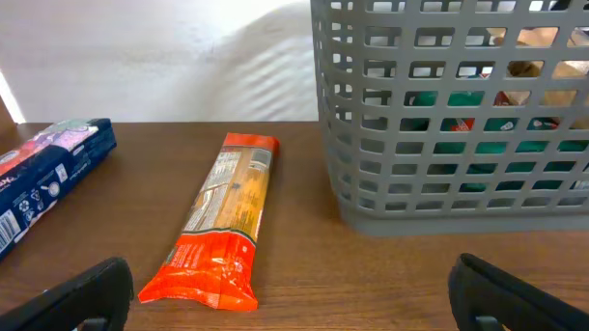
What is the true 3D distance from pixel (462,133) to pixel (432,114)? 3.3 cm
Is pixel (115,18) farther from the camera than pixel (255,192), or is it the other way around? pixel (115,18)
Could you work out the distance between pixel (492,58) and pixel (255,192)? 25.8 cm
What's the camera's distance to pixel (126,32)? 54.2 cm
